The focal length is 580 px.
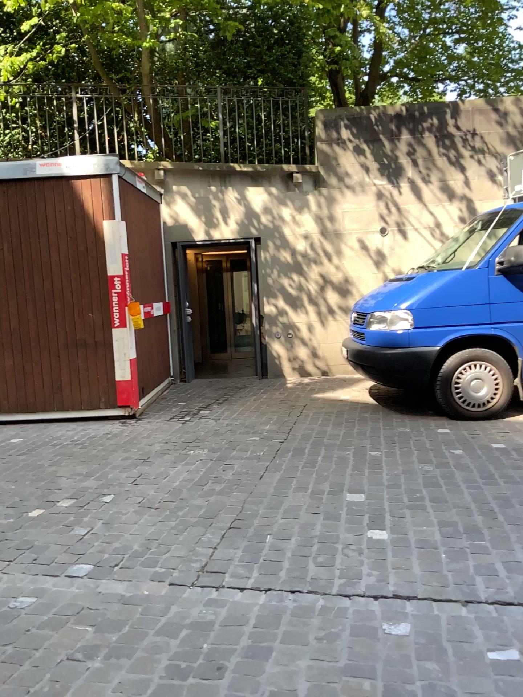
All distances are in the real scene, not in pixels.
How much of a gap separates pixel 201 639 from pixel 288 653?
1.00 feet

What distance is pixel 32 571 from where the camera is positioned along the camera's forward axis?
101 inches

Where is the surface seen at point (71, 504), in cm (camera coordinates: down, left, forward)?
(91, 112, 336)

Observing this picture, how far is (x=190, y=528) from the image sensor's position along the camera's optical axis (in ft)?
9.64

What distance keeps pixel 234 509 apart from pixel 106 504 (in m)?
0.76

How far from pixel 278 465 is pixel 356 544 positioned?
1274 mm

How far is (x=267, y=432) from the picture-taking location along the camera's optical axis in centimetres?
472

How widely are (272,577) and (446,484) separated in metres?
1.42

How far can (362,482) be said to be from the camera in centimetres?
348

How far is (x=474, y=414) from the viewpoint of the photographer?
4918 mm

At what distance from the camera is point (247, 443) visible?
444 cm

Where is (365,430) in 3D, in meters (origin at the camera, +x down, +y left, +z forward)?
(0.67, -0.83, 4.66)

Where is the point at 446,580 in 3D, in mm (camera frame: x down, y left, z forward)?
(937, -739, 2318)

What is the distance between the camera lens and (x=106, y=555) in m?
2.68

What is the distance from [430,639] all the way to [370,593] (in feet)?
1.15

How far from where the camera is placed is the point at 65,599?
2.29 metres

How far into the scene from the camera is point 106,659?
1.86m
